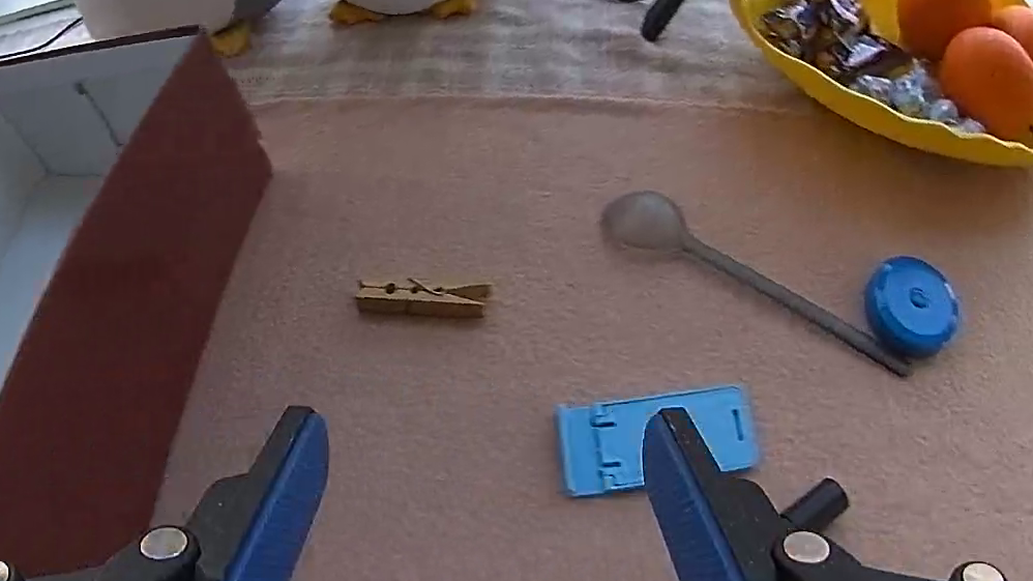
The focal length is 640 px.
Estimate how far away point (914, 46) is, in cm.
34.1
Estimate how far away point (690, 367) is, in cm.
25.4
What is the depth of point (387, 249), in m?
0.304
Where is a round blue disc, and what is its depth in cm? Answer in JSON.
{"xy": [914, 312], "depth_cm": 24.0}
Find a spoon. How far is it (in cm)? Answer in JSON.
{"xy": [644, 219], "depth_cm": 29.2}
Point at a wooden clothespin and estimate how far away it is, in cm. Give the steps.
Pixel: (385, 298)
Endpoints: (355, 293), (483, 301)
Size in the image = sqrt((483 - 355)^2 + (301 - 293)^2) = 128 px
True size ≈ 5.7 cm
Depth = focal length * true size / size in the image = 640 * 5.7 / 128 = 28.5 cm
